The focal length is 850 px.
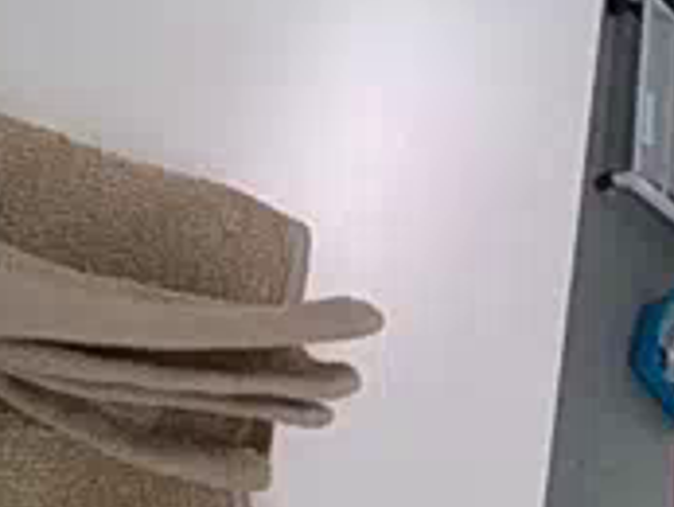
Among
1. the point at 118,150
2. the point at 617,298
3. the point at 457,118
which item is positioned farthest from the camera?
the point at 617,298

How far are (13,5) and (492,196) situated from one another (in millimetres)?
243

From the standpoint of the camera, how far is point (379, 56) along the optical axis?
1.308 feet

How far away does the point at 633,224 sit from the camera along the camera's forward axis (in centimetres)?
212.7

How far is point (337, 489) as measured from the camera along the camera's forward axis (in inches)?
12.95

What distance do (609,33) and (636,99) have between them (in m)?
0.21

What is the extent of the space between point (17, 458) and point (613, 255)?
1947 mm

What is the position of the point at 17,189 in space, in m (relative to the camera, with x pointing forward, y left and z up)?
(0.245, 0.095, 0.019)

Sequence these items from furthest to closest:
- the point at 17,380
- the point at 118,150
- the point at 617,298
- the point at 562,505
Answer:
the point at 617,298
the point at 562,505
the point at 118,150
the point at 17,380

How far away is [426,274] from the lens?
38.7 cm

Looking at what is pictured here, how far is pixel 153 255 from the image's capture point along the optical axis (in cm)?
27.0

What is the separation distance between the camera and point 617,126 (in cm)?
215.1

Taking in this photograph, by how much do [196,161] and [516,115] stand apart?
20.2cm

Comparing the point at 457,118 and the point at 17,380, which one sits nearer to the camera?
the point at 17,380

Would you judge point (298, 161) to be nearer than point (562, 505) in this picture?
Yes

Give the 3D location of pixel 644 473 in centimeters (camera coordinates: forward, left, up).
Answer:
(196.4, -69.2, -50.2)

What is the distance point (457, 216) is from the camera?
40.9 centimetres

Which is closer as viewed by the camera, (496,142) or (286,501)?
(286,501)

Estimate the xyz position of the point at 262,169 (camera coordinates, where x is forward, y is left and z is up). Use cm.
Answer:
(34.0, 3.0, 3.3)

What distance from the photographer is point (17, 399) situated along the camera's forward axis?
0.23 meters

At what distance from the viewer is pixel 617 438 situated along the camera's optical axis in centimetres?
191.7

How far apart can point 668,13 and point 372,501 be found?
2.20 m

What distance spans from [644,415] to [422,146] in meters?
1.79
